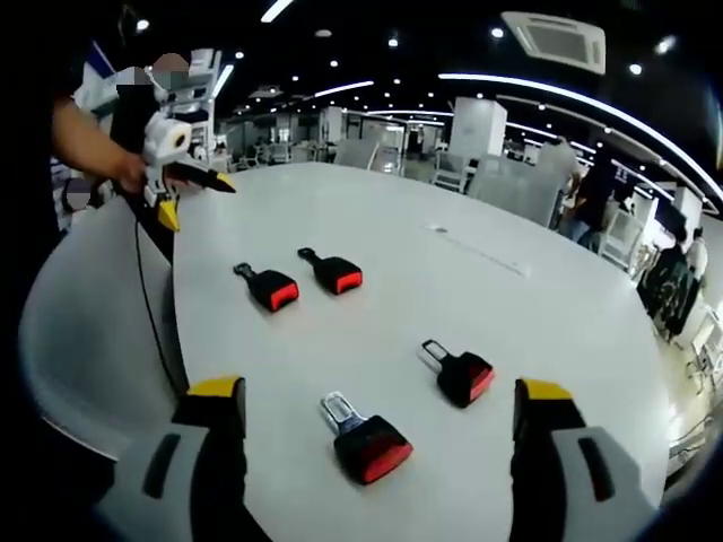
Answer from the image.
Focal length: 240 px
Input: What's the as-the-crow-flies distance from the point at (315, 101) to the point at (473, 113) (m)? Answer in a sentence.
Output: The Euclidean distance from the point at (315, 101) to the point at (473, 113) measures 4.414 m.
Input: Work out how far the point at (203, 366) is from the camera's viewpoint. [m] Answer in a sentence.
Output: From the viewpoint of this photo, the point at (203, 366) is 0.203 m away.
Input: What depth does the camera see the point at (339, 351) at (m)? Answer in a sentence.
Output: From the lens, the point at (339, 351) is about 0.253 m away.
